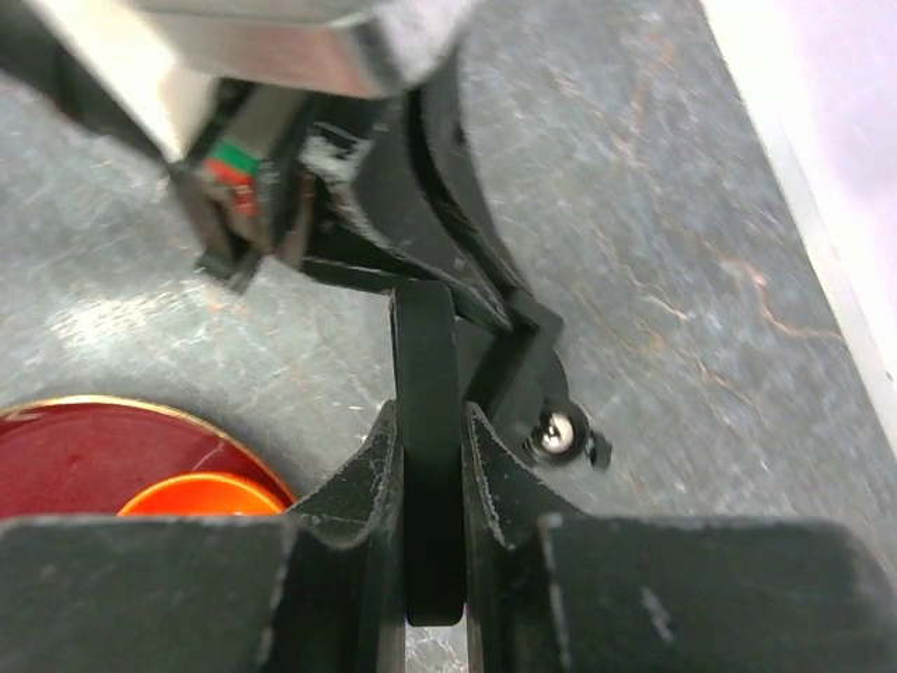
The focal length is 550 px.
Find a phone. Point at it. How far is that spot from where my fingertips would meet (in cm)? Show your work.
Where the fingertips would meet: pixel (438, 414), depth ≈ 14.9 cm
Phone: pixel (423, 337), depth ≈ 11.4 cm
Ahead = object depth - fingertip depth = 11.4 - 14.9 = -3.5 cm
Right of the fingertips ≈ -0.3 cm
Down from the fingertips ≈ -2.1 cm
Distance = √(ahead² + right² + down²) = √((-3.5)² + (-0.3)² + (-2.1)²) = 4.1 cm
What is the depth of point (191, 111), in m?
0.088
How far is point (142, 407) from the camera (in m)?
0.332
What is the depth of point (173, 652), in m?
0.029
